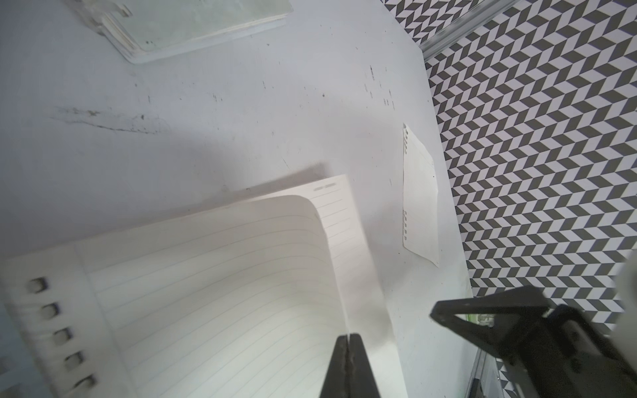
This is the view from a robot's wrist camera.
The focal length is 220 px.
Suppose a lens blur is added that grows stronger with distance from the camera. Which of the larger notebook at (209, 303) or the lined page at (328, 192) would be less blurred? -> the larger notebook
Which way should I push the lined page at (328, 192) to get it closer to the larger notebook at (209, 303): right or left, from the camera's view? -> left
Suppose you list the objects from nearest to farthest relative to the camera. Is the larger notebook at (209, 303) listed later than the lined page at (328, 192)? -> no
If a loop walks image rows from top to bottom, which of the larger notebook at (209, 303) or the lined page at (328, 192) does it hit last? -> the larger notebook
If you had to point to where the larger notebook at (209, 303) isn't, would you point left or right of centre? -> right
